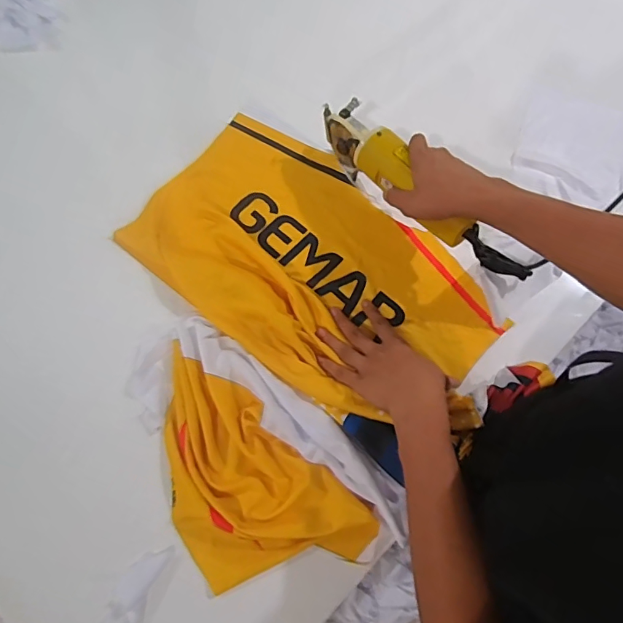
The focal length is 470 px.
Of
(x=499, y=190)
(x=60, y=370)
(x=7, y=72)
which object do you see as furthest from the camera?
(x=7, y=72)

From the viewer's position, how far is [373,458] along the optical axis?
50.4cm

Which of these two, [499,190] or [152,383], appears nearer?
[499,190]

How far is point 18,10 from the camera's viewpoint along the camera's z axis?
744mm

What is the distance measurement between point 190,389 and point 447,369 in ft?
1.008

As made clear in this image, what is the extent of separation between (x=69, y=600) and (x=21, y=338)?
0.347m

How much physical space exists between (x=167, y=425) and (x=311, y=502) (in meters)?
0.181

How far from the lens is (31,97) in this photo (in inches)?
28.82

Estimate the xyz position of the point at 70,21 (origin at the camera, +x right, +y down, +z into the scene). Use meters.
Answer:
(-0.400, -0.482, 0.778)

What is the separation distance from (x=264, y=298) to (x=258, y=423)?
0.469 ft

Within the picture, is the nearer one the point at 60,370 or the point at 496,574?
the point at 496,574

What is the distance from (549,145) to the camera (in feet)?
2.270

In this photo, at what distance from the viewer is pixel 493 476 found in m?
0.422

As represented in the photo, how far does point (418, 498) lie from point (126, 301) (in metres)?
0.519

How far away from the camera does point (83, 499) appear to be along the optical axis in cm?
53.9

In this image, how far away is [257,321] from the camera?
0.563 m

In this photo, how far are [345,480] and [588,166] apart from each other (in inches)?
22.51

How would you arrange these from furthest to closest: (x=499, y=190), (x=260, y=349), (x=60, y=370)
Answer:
1. (x=60, y=370)
2. (x=260, y=349)
3. (x=499, y=190)

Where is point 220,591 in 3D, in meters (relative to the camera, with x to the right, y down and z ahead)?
(-0.093, 0.285, 0.476)

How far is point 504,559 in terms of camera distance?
0.372m

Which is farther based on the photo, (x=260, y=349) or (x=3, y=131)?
(x=3, y=131)

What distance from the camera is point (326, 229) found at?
2.068 ft

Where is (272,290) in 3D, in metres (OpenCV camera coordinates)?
(-0.047, -0.025, 0.561)
